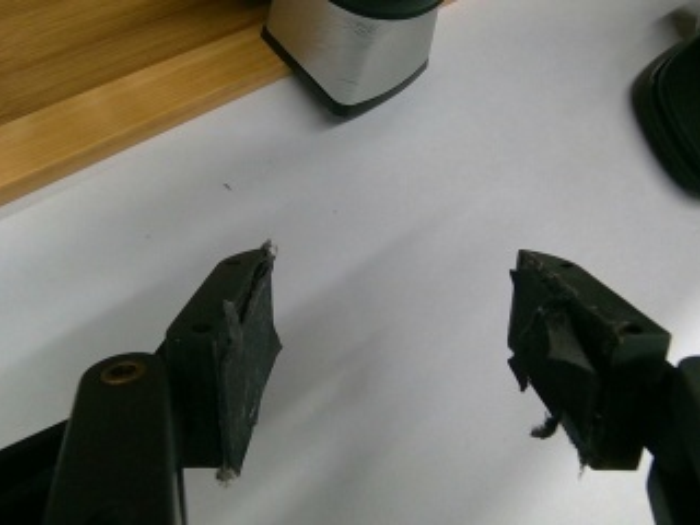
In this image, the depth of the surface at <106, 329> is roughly 150 mm.
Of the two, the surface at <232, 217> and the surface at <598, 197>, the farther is the surface at <598, 197>.
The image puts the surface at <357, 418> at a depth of 158 mm.
